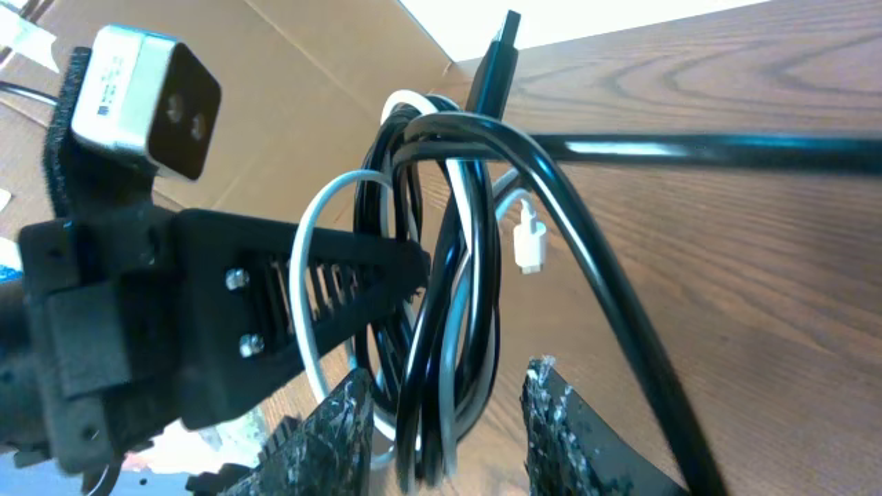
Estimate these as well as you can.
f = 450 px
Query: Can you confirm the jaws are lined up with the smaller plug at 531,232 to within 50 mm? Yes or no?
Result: yes
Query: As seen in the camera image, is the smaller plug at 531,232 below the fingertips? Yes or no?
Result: no
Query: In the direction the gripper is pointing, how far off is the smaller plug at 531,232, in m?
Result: 0.058
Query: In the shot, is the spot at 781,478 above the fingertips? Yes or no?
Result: no
